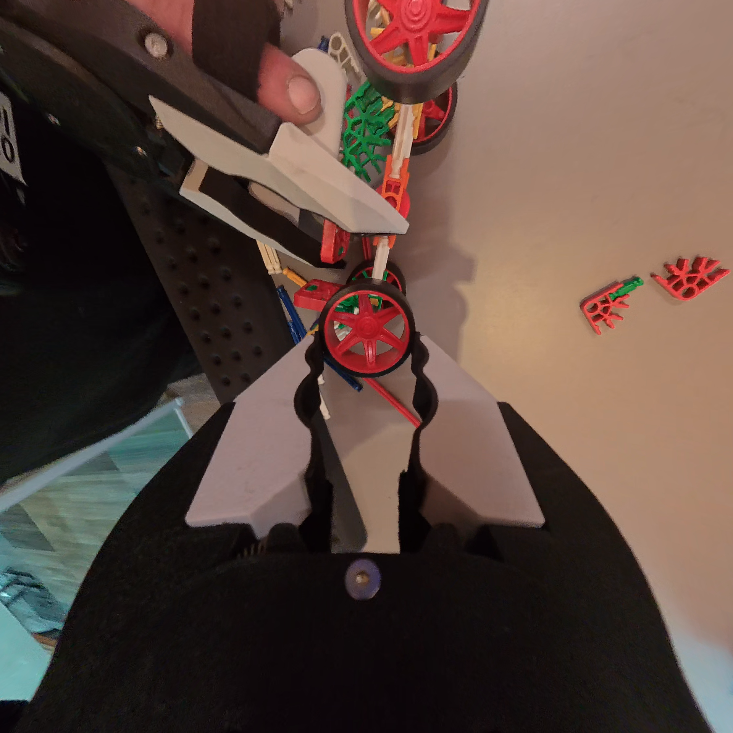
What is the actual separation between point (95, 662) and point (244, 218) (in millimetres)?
187

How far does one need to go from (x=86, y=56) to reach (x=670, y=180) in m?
0.26

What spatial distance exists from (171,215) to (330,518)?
305mm

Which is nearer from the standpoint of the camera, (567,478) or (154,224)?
(567,478)

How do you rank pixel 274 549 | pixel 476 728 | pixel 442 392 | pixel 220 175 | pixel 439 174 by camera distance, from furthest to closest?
pixel 439 174
pixel 220 175
pixel 442 392
pixel 274 549
pixel 476 728

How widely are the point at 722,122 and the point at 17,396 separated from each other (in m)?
0.42

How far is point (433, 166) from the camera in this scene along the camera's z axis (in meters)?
0.19

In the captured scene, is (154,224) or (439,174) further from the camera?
(154,224)

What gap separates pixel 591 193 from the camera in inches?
6.98

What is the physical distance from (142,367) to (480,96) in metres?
0.33

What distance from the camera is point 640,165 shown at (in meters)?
0.17

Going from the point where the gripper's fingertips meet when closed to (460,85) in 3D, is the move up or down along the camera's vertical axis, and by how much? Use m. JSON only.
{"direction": "up", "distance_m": 0.146}

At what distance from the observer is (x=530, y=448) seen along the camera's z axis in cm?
7.8

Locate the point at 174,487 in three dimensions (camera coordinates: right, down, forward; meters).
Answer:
(-0.042, 0.026, 0.067)

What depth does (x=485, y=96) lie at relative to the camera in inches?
6.87

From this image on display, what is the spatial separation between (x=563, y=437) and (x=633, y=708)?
9.05 inches

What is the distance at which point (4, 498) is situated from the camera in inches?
44.05

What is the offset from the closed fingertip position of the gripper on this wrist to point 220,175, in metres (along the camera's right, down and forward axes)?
(-0.078, -0.086, 0.010)

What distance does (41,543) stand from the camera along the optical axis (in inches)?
122.92

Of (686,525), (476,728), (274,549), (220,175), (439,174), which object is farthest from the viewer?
(686,525)

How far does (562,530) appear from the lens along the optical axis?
60 mm

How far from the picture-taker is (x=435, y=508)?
71 millimetres

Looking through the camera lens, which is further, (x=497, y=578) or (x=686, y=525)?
(x=686, y=525)

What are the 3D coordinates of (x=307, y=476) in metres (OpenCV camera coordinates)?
(-0.014, 0.025, 0.070)

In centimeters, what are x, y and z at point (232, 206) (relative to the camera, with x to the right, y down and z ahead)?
(-7.4, -8.9, 17.0)

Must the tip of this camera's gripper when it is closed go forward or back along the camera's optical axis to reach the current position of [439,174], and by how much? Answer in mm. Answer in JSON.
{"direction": "forward", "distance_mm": 43}

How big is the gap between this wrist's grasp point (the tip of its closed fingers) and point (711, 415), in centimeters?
23.5
